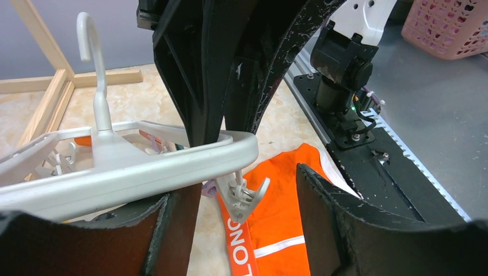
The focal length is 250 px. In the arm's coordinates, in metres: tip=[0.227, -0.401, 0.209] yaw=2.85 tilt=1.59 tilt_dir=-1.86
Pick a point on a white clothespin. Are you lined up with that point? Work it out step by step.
White clothespin: pixel (239, 201)
Going straight down, the gripper lands at: (248, 170)
Offset right in the image ≈ -0.006 m
Offset up in the image ≈ -0.015 m
Image right, in the arm's axes = (cos(yaw), sin(yaw)) = (cos(2.85), sin(2.85)) = (-0.958, 0.287)
Image up, in the arm's axes = (-sin(yaw), cos(yaw)) = (-0.287, -0.958)
Move = offset right × image right + offset up × image up = -0.006 × (-0.958, 0.287) + (-0.015) × (-0.287, -0.958) = (0.010, 0.013) m
Goal = tip + move = (0.227, -0.401) + (0.010, 0.013) = (0.237, -0.388) m
Distance to move = √(0.010² + 0.013²) = 0.016 m
Lined up (within 0.02 m)? 0.016 < 0.02, so yes
